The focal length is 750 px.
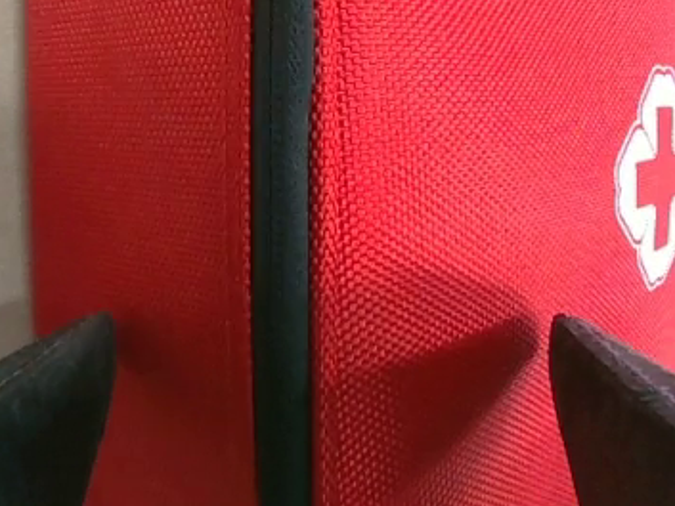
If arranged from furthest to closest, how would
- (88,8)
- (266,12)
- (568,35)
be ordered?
1. (568,35)
2. (88,8)
3. (266,12)

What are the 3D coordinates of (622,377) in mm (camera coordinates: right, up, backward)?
(41, -18, -106)

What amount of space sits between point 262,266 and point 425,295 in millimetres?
31

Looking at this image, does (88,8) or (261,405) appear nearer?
(261,405)

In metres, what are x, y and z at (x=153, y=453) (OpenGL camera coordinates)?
(-0.036, -0.039, -0.152)

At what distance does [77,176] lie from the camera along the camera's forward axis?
0.15m

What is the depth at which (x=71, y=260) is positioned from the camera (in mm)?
162

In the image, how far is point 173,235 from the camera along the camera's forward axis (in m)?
0.13

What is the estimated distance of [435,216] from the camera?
0.434ft

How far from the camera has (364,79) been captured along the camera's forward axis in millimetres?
117

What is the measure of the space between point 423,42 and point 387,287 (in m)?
0.04

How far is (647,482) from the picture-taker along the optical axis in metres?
0.10

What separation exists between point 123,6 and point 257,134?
0.04 meters

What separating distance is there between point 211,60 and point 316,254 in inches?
1.43

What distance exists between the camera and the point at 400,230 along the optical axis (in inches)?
4.96

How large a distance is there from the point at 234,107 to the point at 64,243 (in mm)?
67

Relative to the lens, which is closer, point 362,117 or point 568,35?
point 362,117

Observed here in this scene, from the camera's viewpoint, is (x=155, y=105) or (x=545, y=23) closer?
(x=155, y=105)

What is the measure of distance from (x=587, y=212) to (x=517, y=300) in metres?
0.04

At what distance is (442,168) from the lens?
133 millimetres

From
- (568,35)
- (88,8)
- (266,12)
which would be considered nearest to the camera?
(266,12)

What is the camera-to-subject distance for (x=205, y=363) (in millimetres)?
131

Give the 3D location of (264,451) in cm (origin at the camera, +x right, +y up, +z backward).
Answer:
(-1.2, -3.2, -12.3)
